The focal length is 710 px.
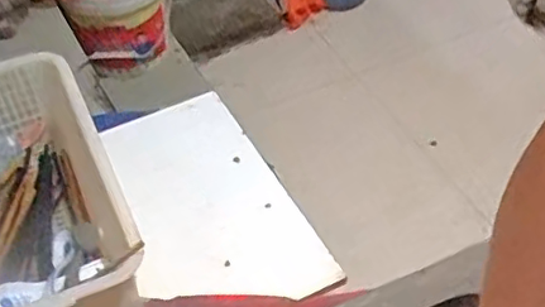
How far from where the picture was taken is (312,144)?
73.46 inches

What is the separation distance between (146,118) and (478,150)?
114.2cm

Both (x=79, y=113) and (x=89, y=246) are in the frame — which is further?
(x=79, y=113)

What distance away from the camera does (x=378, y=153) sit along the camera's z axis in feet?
6.13

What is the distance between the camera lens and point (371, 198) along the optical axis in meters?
1.85

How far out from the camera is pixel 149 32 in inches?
57.94

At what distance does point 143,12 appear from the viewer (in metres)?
1.43

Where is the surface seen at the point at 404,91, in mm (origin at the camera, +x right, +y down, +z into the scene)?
(350, -162, 1915)

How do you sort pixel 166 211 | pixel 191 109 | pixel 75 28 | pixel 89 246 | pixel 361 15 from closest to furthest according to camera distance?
1. pixel 89 246
2. pixel 166 211
3. pixel 191 109
4. pixel 75 28
5. pixel 361 15

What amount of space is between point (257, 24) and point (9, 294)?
1237 millimetres

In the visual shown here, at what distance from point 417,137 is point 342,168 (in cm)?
21.3

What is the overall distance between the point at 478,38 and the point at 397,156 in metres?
0.43

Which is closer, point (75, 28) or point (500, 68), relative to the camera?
point (75, 28)

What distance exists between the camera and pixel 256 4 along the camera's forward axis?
1831mm

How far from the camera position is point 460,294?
512mm

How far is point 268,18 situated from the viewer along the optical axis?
188.1 cm

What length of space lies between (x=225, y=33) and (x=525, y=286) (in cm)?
152.1

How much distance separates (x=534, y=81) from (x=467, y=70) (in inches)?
7.76

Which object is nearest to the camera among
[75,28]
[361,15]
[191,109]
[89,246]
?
[89,246]

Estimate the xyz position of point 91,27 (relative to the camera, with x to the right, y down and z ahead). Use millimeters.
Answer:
(-350, -243, 1395)

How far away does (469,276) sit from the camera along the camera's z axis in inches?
20.52

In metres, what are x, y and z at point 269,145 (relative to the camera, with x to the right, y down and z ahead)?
(-0.007, -0.018, 1.838)

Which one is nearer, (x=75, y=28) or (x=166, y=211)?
(x=166, y=211)
